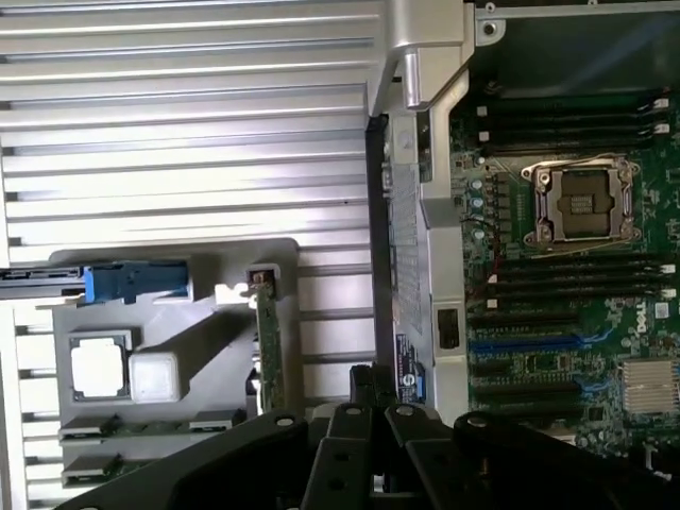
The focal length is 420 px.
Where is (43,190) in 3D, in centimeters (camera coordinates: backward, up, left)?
(-37.1, 6.2, 26.6)

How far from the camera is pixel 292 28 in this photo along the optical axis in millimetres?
365

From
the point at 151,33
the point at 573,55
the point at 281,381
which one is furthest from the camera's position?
the point at 151,33

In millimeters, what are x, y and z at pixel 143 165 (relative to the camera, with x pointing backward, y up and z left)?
(-371, 84, 174)

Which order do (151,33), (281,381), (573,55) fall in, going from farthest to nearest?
(151,33) → (281,381) → (573,55)

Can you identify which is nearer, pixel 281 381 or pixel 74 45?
pixel 281 381

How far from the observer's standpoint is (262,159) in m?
0.370

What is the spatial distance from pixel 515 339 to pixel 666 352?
13.3 cm

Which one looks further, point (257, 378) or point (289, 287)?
point (289, 287)

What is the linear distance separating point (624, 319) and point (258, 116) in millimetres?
363

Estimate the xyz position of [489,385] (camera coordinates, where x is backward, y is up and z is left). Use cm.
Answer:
(-35.7, -10.8, -12.9)

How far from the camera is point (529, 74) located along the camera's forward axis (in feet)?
1.024

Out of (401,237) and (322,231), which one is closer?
(401,237)

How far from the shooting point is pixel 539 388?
0.357 m

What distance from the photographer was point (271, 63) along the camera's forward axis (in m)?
0.367

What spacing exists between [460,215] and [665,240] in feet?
0.585

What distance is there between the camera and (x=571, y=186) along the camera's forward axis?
13.76 inches

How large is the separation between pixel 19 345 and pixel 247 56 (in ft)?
1.082

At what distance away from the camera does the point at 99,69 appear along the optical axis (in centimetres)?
36.9

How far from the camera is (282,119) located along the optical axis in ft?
1.208

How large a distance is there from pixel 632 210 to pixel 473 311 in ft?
0.525

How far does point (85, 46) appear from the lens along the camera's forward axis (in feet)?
1.207

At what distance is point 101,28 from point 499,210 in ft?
1.256
